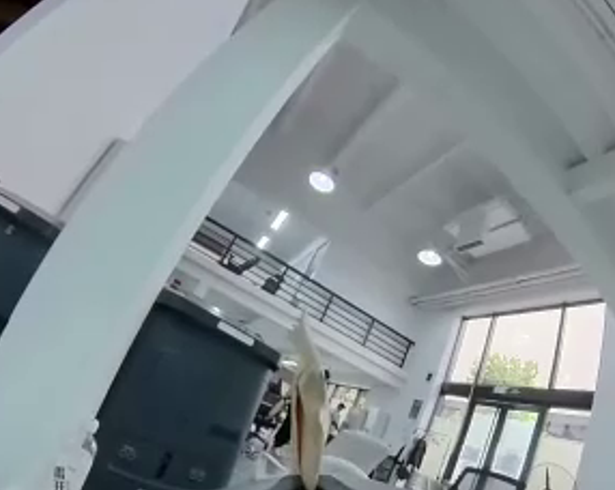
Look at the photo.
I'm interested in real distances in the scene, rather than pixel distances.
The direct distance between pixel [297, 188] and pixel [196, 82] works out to 572 cm.
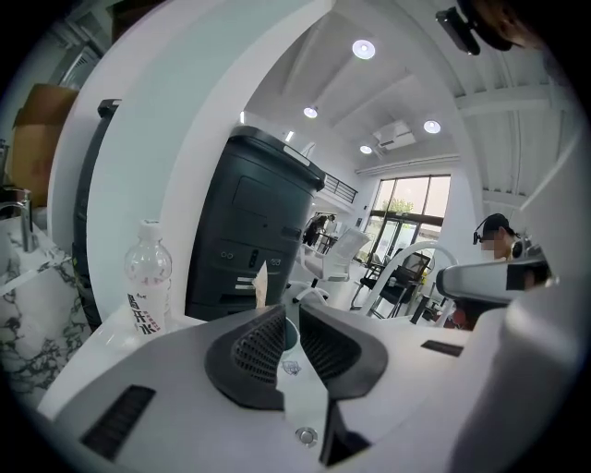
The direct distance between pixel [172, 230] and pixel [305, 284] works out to 154 cm.
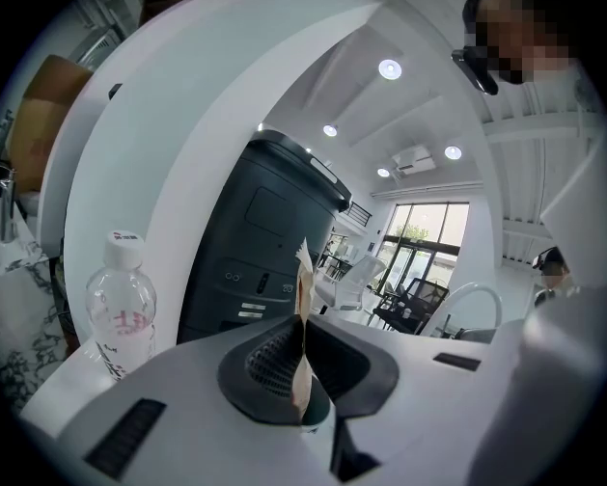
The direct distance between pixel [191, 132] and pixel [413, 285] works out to 216 cm.
